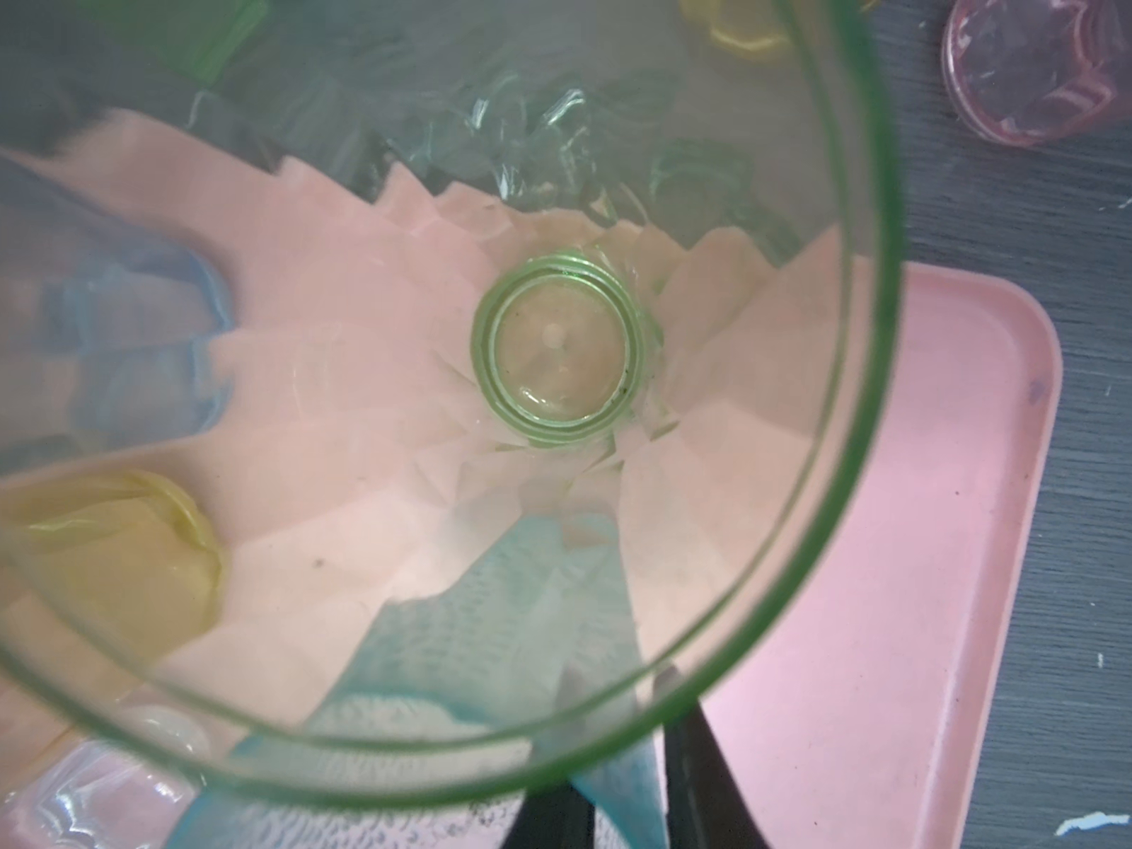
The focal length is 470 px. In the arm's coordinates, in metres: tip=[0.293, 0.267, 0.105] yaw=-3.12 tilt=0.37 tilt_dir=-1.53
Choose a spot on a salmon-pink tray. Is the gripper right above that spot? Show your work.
Salmon-pink tray: at (846, 717)
Spot straight below the gripper: (633, 543)
Error right in the picture: about 0.087 m
Error up in the picture: about -0.071 m
Picture right, in the arm's axes = (cos(yaw), sin(yaw)) = (cos(-3.12), sin(-3.12)) = (-1.000, -0.022)
Picture up, in the arm's axes = (-sin(yaw), cos(yaw)) = (0.022, -1.000)
Move = error right * picture right + error up * picture up = 0.087 * (-1.000, -0.022) + (-0.071) * (0.022, -1.000) = (-0.089, 0.069) m
Target = tip + move = (0.293, 0.267) + (-0.089, 0.069) = (0.204, 0.336) m
Length of the move = sqrt((-0.089)^2 + 0.069^2) = 0.113 m
Lined up (within 0.02 m)? 0.113 >= 0.02, so no
